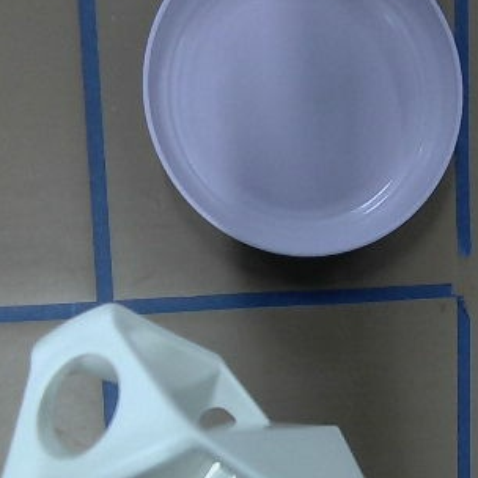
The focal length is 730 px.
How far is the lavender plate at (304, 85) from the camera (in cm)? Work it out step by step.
Actual size: about 20.6 cm
Edges: (142, 91), (463, 91)
Size in pixels = 463 - 142 = 321 px
Depth = focal length * actual size / size in pixels = 730 * 20.6 / 321 = 46.8 cm
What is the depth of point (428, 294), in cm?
51.4
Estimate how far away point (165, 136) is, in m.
0.434
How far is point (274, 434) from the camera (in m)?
0.179
